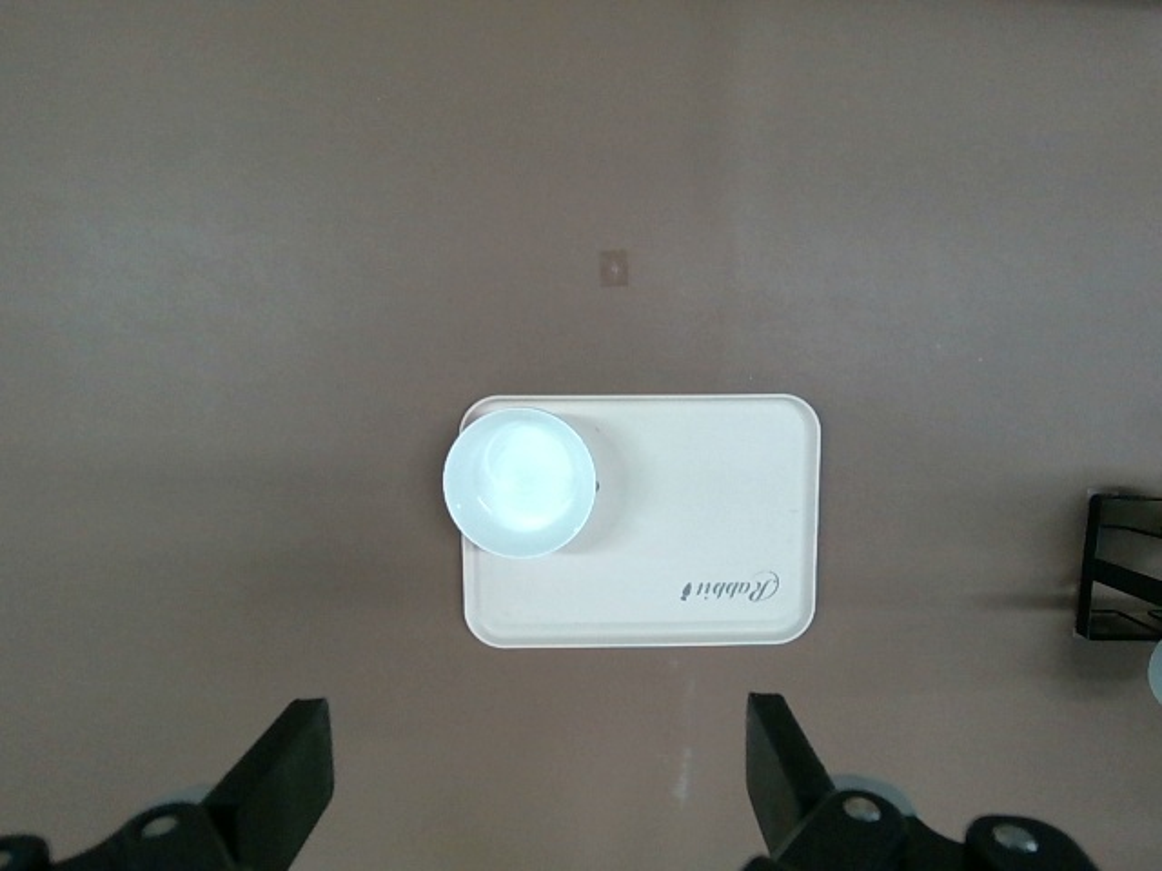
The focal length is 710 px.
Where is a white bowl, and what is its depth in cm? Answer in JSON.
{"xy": [520, 481], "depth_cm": 58.7}
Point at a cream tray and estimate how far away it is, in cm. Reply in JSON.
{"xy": [725, 528], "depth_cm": 61.2}
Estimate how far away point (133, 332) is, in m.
0.58
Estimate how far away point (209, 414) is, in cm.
59.4
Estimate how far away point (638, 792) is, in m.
0.64
